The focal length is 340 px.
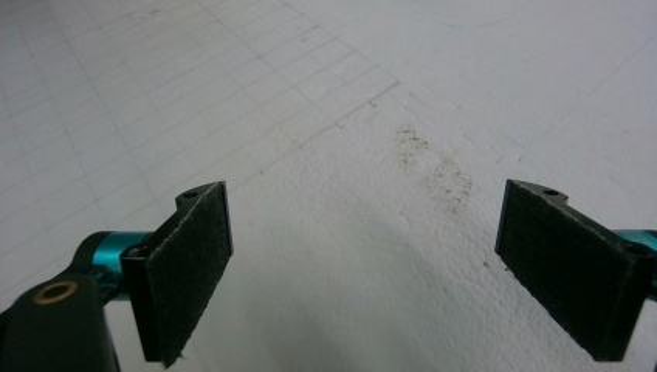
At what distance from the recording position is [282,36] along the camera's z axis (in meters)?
0.23

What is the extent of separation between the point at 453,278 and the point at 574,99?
124 mm

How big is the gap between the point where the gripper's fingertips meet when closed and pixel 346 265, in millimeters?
36

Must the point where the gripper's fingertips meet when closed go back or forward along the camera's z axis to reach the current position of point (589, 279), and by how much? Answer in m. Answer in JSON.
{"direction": "back", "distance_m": 0.045}

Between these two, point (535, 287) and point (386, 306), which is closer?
point (535, 287)

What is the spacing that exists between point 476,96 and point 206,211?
0.16m

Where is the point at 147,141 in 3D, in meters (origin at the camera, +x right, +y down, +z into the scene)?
(-0.098, -0.024, 0.183)

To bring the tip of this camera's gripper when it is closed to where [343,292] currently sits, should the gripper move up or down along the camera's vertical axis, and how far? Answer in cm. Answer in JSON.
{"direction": "down", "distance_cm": 3.5}

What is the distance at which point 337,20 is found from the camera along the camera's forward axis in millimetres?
233

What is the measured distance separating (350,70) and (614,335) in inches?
6.89

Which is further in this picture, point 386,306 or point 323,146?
point 323,146

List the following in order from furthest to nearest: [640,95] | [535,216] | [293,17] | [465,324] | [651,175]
[293,17], [640,95], [651,175], [465,324], [535,216]

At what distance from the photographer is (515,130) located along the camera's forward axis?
0.17 metres

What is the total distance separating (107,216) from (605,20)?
0.31 metres

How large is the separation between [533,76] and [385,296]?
0.15m

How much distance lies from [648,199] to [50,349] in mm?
200

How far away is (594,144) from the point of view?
16.0cm

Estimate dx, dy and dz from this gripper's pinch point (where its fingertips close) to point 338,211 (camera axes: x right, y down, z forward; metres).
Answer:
(-0.004, 0.005, 0.038)

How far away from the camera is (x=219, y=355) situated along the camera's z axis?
12.2cm

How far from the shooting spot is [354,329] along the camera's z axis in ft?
0.41

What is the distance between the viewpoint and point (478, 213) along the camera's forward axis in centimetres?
14.5

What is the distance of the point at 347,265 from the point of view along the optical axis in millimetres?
137

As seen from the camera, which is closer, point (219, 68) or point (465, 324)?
point (465, 324)

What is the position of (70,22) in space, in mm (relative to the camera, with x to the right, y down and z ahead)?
(-200, -127, 260)

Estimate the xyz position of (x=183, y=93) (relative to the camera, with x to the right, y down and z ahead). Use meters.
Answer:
(-0.087, -0.056, 0.203)

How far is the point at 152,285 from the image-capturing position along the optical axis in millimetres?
63

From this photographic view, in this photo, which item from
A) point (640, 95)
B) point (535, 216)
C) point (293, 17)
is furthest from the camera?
point (293, 17)
